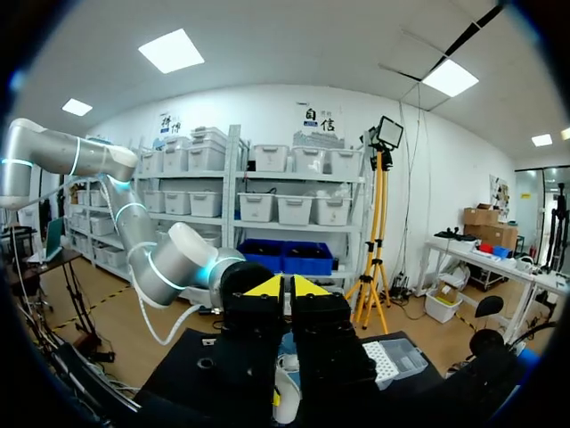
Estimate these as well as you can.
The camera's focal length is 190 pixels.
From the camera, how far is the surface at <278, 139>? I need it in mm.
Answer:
~2045 mm
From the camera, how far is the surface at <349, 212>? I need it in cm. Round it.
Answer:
~194 cm
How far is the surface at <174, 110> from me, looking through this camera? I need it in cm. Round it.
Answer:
~205 cm
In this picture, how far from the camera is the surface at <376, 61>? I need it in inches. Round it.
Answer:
~54 in
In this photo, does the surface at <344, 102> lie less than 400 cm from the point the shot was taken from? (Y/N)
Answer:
Y
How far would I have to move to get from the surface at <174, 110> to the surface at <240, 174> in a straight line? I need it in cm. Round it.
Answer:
~174 cm
